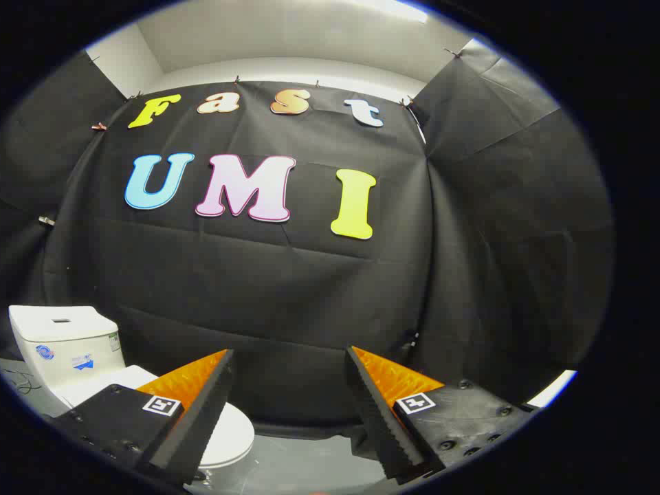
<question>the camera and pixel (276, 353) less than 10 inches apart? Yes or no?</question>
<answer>No</answer>
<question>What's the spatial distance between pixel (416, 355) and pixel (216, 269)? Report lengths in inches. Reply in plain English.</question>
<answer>They're about 31.9 inches apart.</answer>
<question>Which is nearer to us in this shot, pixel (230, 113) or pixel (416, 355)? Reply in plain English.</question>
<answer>Pixel (416, 355), I think.</answer>
